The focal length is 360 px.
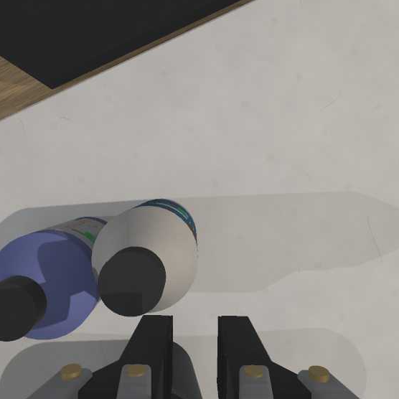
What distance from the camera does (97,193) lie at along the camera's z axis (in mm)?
314

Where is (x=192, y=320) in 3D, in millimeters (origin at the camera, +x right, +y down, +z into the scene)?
(-6, 109, 322)

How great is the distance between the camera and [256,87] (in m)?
0.312

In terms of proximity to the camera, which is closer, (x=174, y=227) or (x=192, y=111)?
(x=174, y=227)

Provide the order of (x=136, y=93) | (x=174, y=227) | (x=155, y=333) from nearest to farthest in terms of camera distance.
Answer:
(x=155, y=333) < (x=174, y=227) < (x=136, y=93)

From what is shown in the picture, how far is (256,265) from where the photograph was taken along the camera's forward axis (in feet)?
1.050

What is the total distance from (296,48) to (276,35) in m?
0.021

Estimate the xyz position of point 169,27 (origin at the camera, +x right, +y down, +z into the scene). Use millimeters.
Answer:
(-98, -555, 1147)

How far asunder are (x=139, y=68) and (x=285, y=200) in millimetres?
173

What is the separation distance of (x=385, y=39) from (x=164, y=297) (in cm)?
29.1

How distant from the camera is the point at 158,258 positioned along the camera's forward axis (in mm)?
171

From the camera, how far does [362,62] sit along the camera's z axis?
312mm

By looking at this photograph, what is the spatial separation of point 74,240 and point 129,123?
5.05 inches

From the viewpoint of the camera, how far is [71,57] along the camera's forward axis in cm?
104.6

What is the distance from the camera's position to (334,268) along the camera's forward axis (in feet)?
1.055

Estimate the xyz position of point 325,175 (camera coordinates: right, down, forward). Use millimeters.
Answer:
(112, -21, 317)

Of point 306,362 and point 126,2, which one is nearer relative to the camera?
point 306,362

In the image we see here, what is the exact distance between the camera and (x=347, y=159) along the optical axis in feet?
1.038

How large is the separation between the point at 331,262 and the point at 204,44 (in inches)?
8.82

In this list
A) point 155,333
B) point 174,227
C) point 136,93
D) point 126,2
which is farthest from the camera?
point 126,2

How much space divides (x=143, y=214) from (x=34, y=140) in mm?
168

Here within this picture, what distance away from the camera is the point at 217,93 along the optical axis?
0.311 m
